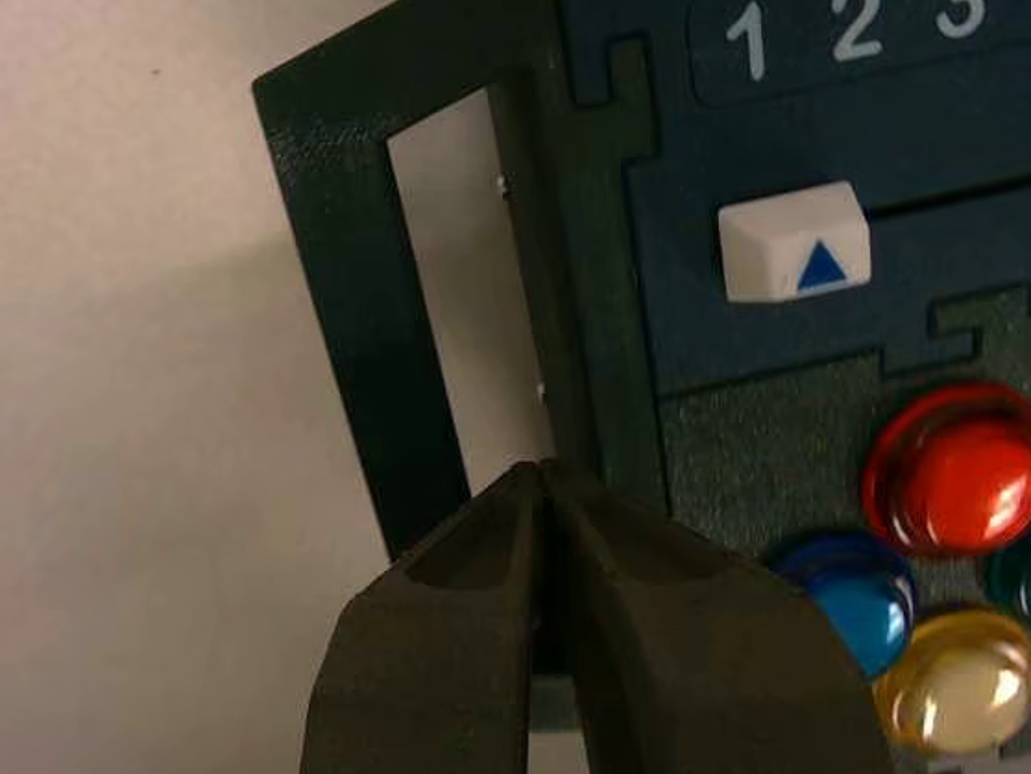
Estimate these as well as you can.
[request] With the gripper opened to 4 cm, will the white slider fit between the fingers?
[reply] Yes.
